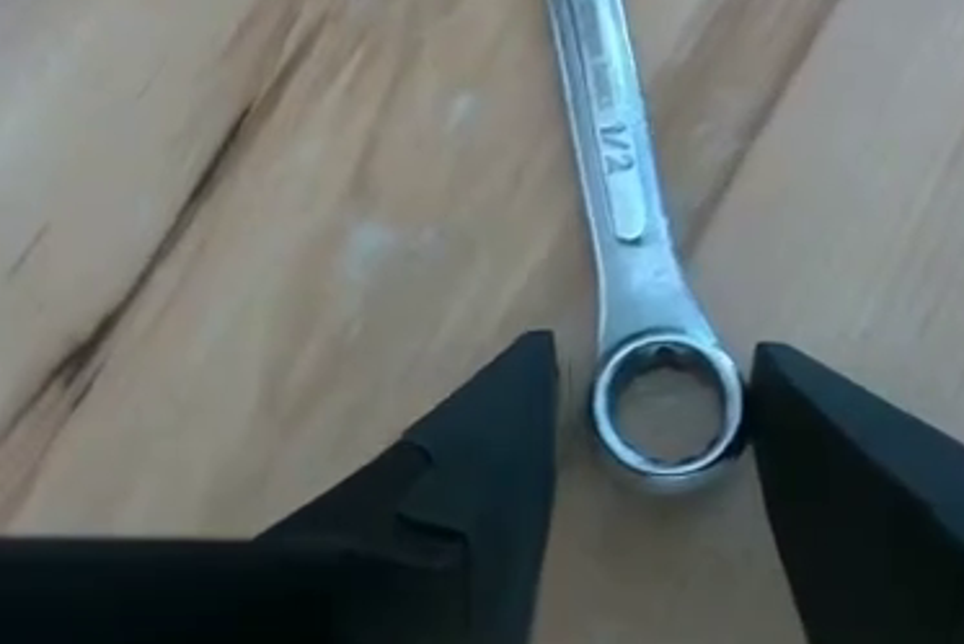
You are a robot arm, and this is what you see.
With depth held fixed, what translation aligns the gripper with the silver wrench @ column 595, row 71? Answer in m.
left by 0.007 m, up by 0.036 m
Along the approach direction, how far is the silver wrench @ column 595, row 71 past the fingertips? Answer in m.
0.030 m
